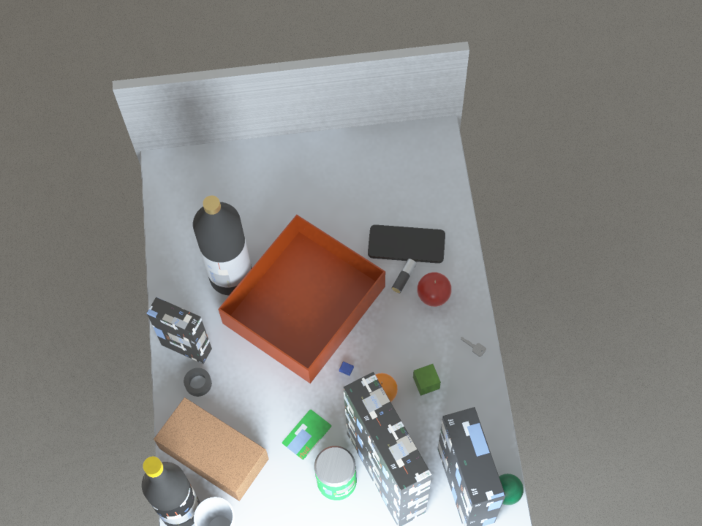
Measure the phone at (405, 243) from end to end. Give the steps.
Actual size ≈ 15.3 cm
Endpoints: (368, 241), (444, 246)
Apparent size = sqrt((444 - 368)^2 + (246 - 241)^2) = 76 px
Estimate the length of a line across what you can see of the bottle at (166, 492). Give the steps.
Actual size ≈ 7.3 cm
Endpoints: (149, 503), (188, 480)
Apparent size = sqrt((188 - 149)^2 + (503 - 480)^2) = 45 px
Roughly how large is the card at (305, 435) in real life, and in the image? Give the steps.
Actual size ≈ 8.4 cm
Endpoints: (292, 451), (321, 417)
Apparent size = sqrt((321 - 292)^2 + (451 - 417)^2) = 45 px
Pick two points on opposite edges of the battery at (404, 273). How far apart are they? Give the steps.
Actual size ≈ 7.3 cm
Endpoints: (395, 290), (413, 260)
Apparent size = sqrt((413 - 395)^2 + (290 - 260)^2) = 35 px
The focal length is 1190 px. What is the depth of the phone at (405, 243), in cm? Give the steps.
Distance = focal length * actual size / apparent size = 1190 * 15.3 / 76 = 239.6 cm
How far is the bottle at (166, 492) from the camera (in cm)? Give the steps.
Distance = focal length * actual size / apparent size = 1190 * 7.3 / 45 = 193.0 cm
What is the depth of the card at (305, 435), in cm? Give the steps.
Distance = focal length * actual size / apparent size = 1190 * 8.4 / 45 = 222.1 cm
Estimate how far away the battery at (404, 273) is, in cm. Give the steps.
Distance = focal length * actual size / apparent size = 1190 * 7.3 / 35 = 248.2 cm
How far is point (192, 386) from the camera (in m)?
2.29
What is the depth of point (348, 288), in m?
2.37
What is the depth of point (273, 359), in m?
2.31
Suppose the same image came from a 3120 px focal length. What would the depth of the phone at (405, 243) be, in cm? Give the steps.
Distance = focal length * actual size / apparent size = 3120 * 15.3 / 76 = 628.1 cm
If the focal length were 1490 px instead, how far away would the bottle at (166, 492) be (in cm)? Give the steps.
Distance = focal length * actual size / apparent size = 1490 * 7.3 / 45 = 241.7 cm
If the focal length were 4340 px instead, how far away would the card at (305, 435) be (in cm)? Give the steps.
Distance = focal length * actual size / apparent size = 4340 * 8.4 / 45 = 810.1 cm
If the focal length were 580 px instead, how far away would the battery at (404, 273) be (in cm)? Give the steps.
Distance = focal length * actual size / apparent size = 580 * 7.3 / 35 = 121.0 cm
